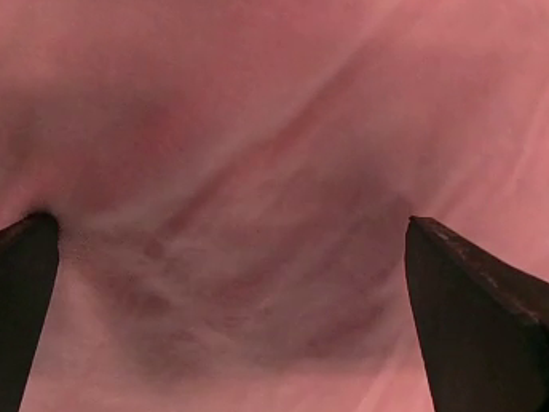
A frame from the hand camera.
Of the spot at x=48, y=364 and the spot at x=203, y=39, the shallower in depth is the spot at x=203, y=39.
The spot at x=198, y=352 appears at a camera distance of eighteen centimetres.
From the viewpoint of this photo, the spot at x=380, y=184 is fifteen centimetres away.
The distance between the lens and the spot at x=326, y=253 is sixteen centimetres.
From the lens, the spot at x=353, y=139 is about fourteen centimetres away.
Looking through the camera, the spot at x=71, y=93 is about thirteen centimetres away.
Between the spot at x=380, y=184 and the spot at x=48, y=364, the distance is ten centimetres.
